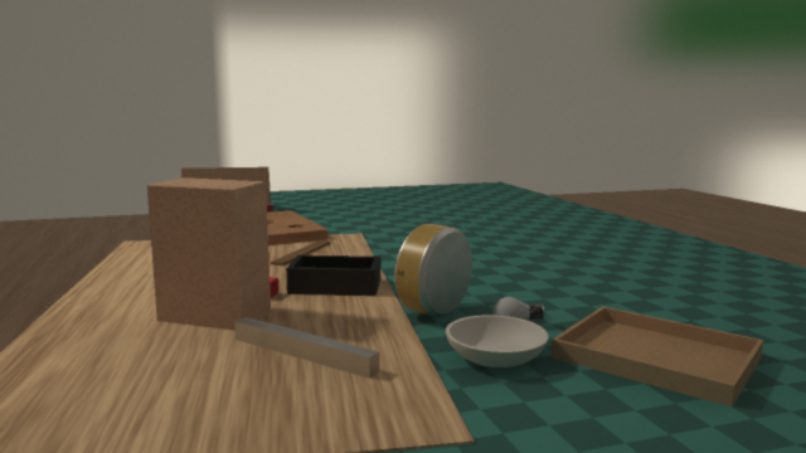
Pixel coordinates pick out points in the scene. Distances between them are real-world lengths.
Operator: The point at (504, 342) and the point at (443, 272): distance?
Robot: approx. 4 inches
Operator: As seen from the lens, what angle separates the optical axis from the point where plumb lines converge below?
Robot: approx. 78 deg
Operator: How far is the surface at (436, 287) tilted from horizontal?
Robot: approx. 90 deg
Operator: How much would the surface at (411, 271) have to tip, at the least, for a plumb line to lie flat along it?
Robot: approx. 12 deg
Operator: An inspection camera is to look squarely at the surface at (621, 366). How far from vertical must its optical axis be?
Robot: approx. 90 deg
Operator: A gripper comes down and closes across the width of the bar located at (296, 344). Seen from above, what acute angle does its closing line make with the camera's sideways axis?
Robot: approx. 58 deg
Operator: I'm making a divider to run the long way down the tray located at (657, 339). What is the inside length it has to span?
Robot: approx. 5 inches
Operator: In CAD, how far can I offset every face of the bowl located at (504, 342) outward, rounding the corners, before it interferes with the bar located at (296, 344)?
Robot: approx. 2 inches
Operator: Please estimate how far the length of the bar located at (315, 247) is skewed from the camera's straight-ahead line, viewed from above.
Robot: approx. 20 deg
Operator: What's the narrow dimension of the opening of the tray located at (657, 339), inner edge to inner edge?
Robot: approx. 4 inches
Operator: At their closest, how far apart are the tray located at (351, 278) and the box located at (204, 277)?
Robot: approx. 2 inches
